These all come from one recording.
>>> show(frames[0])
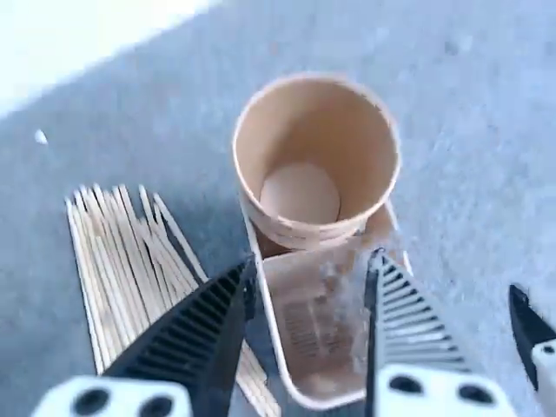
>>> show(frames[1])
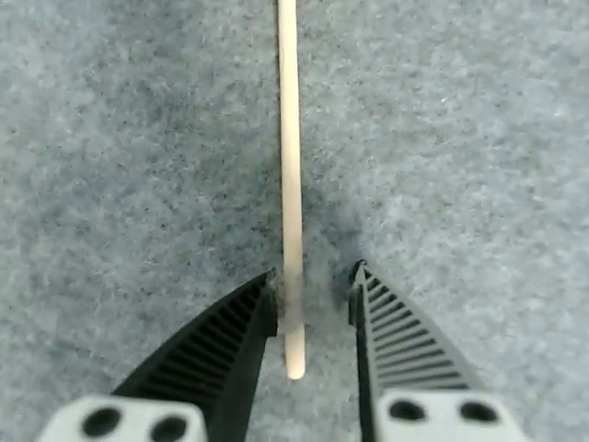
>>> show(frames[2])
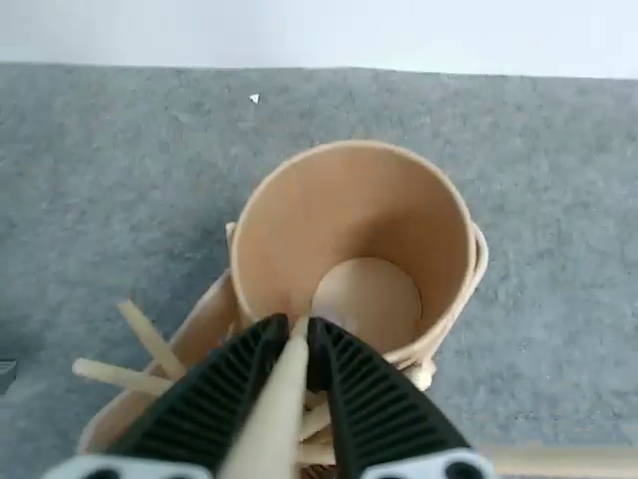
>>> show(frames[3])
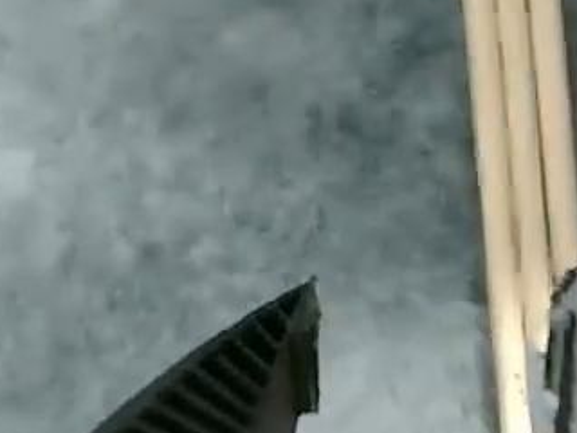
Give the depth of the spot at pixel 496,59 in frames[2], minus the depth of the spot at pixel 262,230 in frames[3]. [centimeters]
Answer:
25.6cm
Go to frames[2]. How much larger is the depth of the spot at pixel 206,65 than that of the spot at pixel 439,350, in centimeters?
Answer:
16.5cm
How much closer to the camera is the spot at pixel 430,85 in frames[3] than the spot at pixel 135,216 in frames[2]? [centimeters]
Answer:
22.2cm
